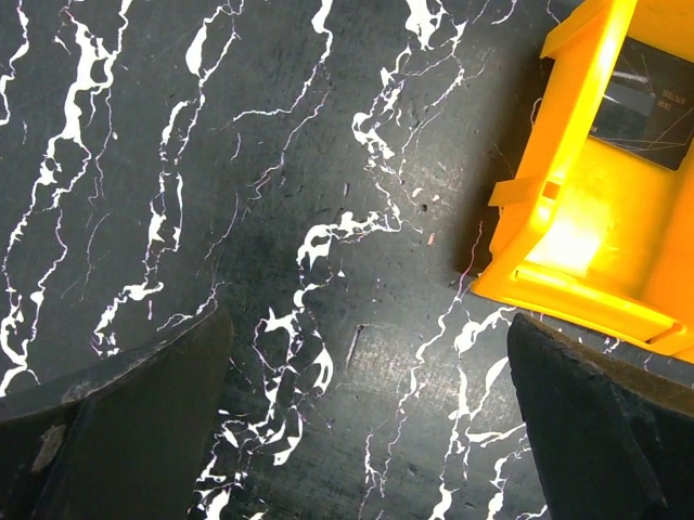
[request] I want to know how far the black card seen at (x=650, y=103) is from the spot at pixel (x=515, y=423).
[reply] Roughly 208 millimeters.
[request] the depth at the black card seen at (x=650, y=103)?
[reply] Roughly 264 millimeters.
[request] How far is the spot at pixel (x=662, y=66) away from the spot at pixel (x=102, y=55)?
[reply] Roughly 319 millimeters.
